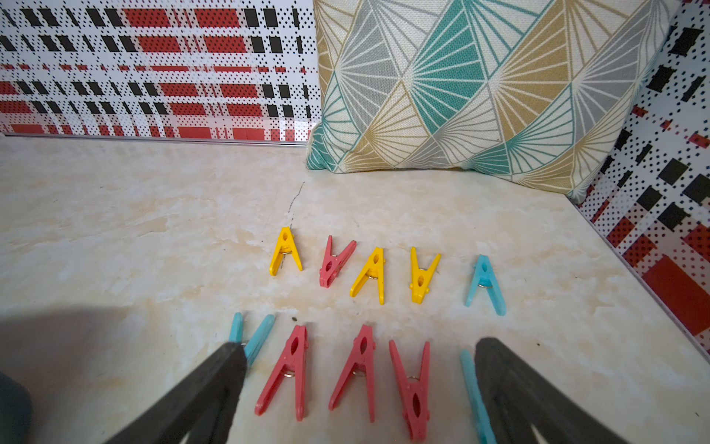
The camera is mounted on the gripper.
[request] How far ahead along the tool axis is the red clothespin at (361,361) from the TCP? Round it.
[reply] About 0.05 meters.
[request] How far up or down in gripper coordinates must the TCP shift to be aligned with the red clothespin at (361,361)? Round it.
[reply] Down by 0.08 meters.
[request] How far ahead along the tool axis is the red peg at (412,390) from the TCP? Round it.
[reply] About 0.04 meters.
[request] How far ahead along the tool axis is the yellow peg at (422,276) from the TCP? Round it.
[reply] About 0.12 meters.
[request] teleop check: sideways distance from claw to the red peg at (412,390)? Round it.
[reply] Right by 0.04 meters.
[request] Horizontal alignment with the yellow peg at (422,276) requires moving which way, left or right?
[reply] Right.
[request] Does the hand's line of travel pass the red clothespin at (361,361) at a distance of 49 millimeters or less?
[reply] Nope.
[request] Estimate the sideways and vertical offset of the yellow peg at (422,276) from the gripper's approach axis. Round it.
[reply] Right by 0.06 meters, down by 0.06 meters.
